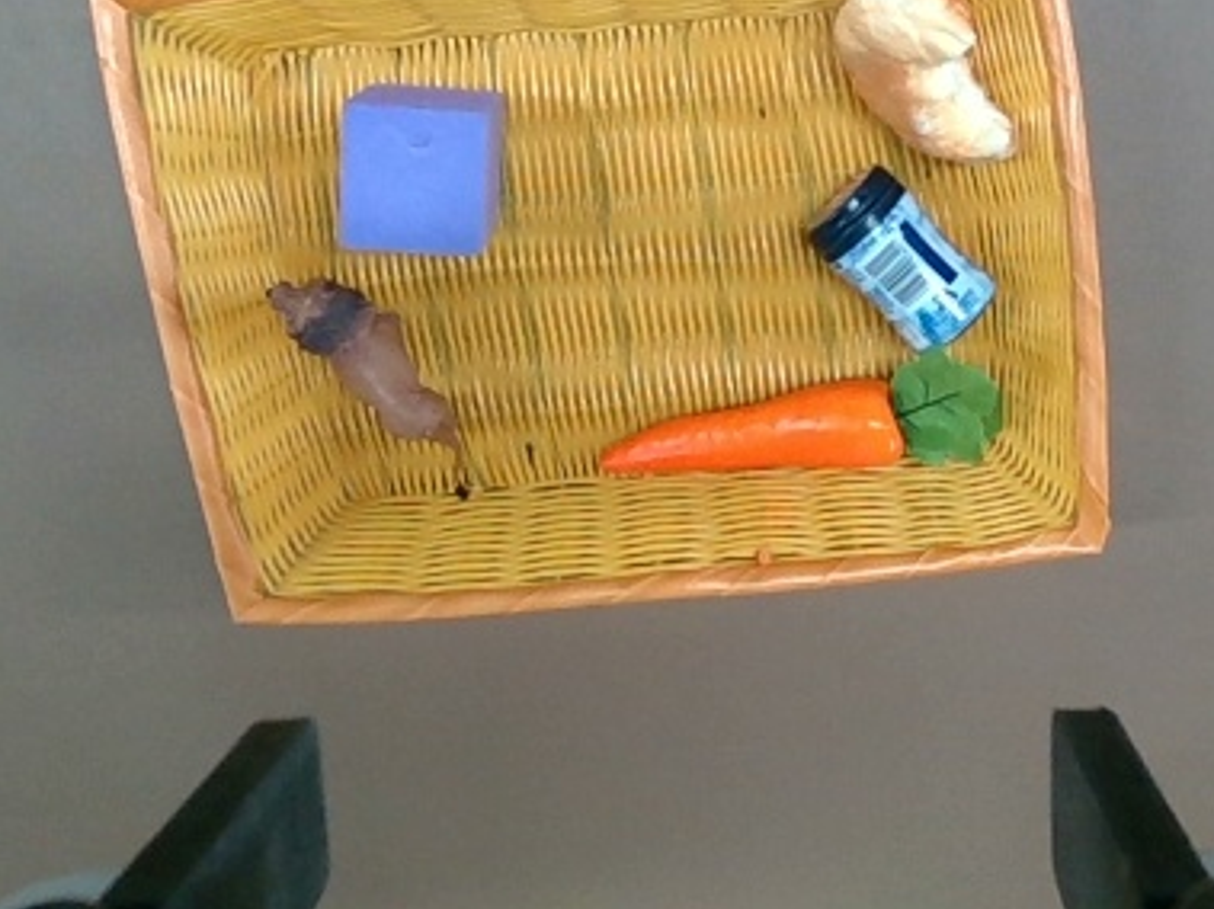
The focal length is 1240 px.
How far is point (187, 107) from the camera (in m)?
0.520
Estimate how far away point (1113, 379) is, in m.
0.593
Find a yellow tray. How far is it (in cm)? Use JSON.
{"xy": [648, 283], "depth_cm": 57.9}
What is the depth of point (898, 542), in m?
0.549
